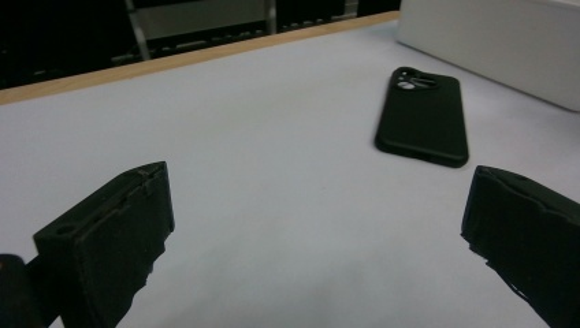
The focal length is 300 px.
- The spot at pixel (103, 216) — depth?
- 62 mm
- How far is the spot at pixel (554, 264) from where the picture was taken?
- 64 mm
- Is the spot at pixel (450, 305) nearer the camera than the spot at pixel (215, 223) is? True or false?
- true
